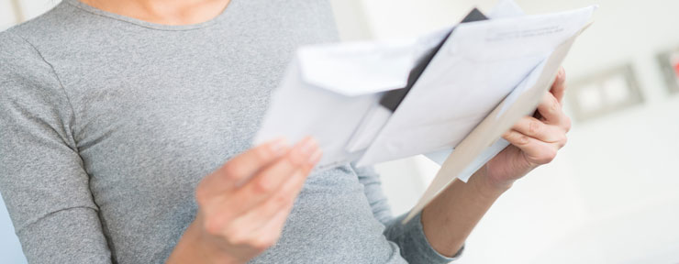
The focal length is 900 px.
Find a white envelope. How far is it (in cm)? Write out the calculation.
Location: (339, 92)
Edges: (254, 143), (443, 31)
Apparent span = √((443 − 254)² + (143 − 31)²) = 220 px
Real span ≈ 21.0 cm
Depth = focal length × real span / apparent span = 900 × 21.0 / 220 = 85.9 cm
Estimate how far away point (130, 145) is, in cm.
122.0
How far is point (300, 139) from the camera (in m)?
0.902
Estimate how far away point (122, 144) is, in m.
1.222
